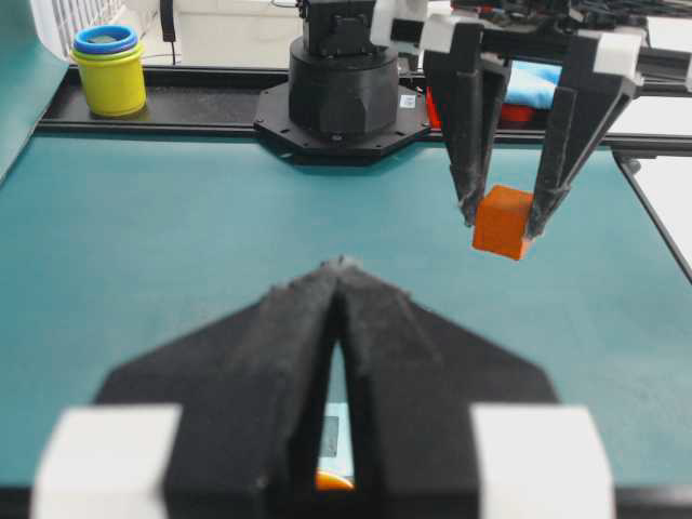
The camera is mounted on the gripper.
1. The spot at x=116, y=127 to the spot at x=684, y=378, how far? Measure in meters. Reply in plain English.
The spot at x=684, y=378 lies at a distance from the spot at x=116, y=127 of about 0.604 metres.
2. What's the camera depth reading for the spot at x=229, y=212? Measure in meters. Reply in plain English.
The depth of the spot at x=229, y=212 is 0.643 metres.
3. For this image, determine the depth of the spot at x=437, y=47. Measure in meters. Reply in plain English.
Relative to the camera, the spot at x=437, y=47 sits at a depth of 0.301 metres.
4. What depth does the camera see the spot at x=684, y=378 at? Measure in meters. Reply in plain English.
The range from the camera to the spot at x=684, y=378 is 0.488 metres.
